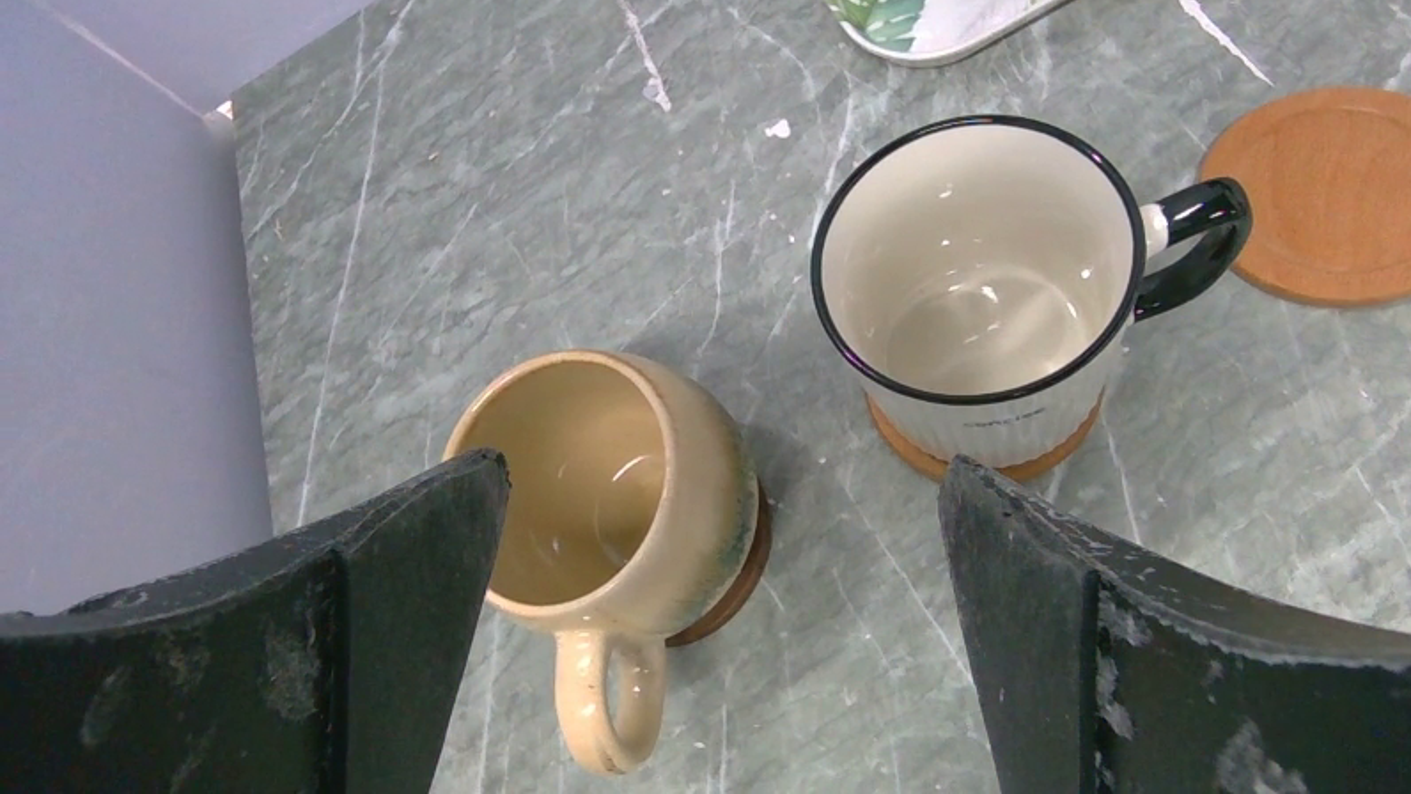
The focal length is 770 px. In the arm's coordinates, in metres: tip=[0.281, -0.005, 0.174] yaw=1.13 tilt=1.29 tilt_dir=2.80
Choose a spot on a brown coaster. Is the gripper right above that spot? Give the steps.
Brown coaster: at (1360, 169)
Going straight down, the gripper lands at: (870, 571)
Gap right in the image ≈ 0.191 m
Gap up in the image ≈ 0.137 m
Image right, in the arm's axes = (cos(yaw), sin(yaw)) = (cos(1.13), sin(1.13)) = (0.427, 0.904)
Image up, in the arm's axes = (-sin(yaw), cos(yaw)) = (-0.904, 0.427)
Move = gap right × image right + gap up × image up = 0.191 × (0.427, 0.904) + 0.137 × (-0.904, 0.427) = (-0.042, 0.231) m
New position = tip + move = (0.281, -0.005) + (-0.042, 0.231) = (0.239, 0.226) m
Distance to move = √((-0.042)² + 0.231²) = 0.235 m
Lined up (within 0.02 m)? 0.235 ≥ 0.02, so no
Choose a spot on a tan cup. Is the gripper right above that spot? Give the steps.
Tan cup: at (633, 479)
Going straight down, the gripper lands at: (870, 571)
Gap right in the image ≈ -0.096 m
Gap up in the image ≈ 0.039 m
Image right, in the arm's axes = (cos(yaw), sin(yaw)) = (cos(1.13), sin(1.13)) = (0.427, 0.904)
Image up, in the arm's axes = (-sin(yaw), cos(yaw)) = (-0.904, 0.427)
Move = gap right × image right + gap up × image up = -0.096 × (0.427, 0.904) + 0.039 × (-0.904, 0.427) = (-0.076, -0.070) m
New position = tip + move = (0.281, -0.005) + (-0.076, -0.070) = (0.205, -0.075) m
Distance to move = √((-0.076)² + (-0.070)²) = 0.103 m
Lined up (within 0.02 m)? 0.103 ≥ 0.02, so no
